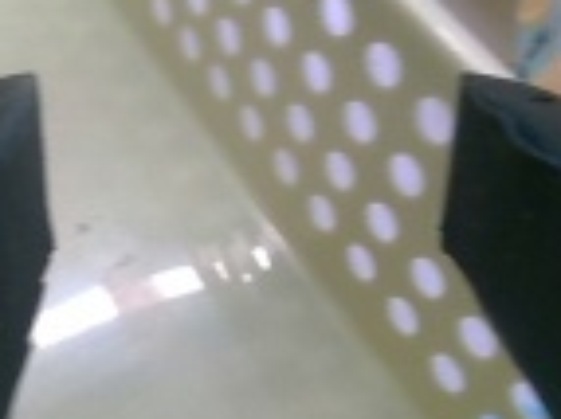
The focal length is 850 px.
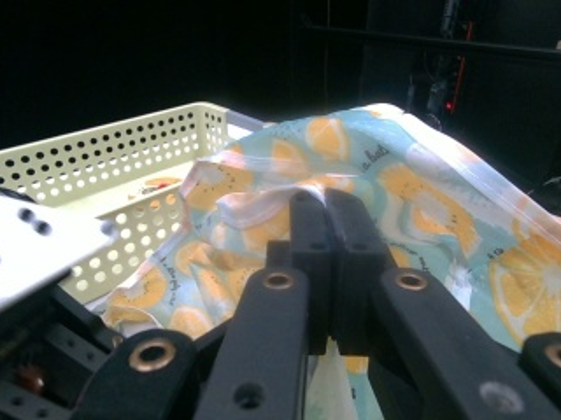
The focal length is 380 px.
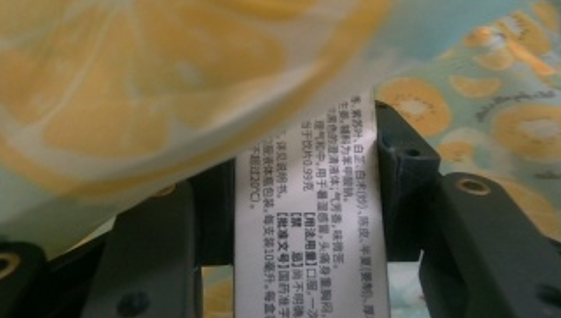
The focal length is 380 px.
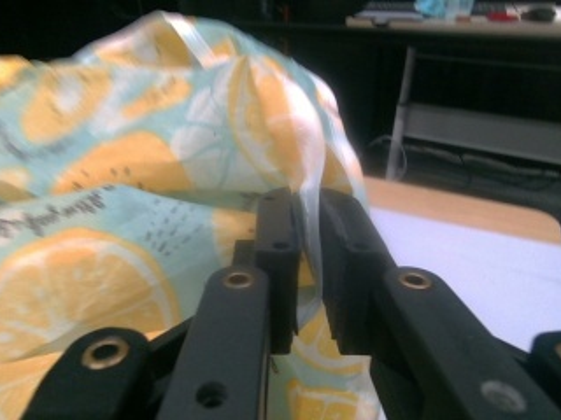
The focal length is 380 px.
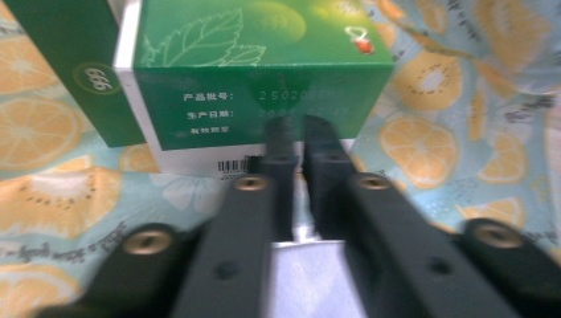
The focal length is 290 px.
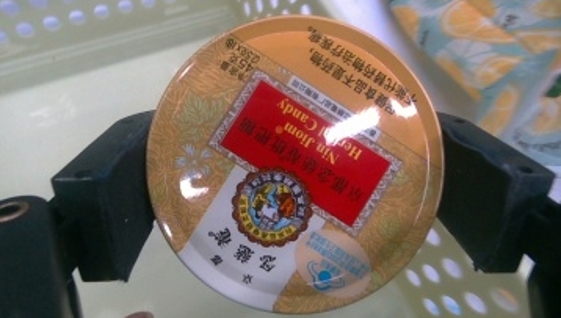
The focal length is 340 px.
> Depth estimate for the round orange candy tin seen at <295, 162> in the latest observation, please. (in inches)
2.8in
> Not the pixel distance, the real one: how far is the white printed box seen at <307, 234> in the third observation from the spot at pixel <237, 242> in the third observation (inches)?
0.6in
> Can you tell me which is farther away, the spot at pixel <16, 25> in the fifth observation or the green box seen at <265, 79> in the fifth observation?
the spot at pixel <16, 25> in the fifth observation
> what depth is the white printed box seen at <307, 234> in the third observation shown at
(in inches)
3.4in
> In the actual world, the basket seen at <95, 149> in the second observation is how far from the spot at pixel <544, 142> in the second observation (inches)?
65.4in
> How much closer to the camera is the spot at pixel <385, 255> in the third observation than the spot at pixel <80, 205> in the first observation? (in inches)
4.9in
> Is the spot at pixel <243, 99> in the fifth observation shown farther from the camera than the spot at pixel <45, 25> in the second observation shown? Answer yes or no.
no
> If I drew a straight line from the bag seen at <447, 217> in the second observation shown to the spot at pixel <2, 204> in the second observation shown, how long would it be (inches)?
6.4in
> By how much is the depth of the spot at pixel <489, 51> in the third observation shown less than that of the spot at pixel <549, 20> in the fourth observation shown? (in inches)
28.9in
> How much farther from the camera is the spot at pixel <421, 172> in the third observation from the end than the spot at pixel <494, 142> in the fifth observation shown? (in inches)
62.8in
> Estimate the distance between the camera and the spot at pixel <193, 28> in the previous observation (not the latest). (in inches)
3.8in
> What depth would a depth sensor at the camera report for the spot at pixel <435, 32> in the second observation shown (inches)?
69.9in
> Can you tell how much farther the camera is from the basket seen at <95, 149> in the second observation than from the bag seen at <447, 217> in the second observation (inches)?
13.3in
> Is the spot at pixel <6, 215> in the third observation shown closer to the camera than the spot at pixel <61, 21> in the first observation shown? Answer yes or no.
yes
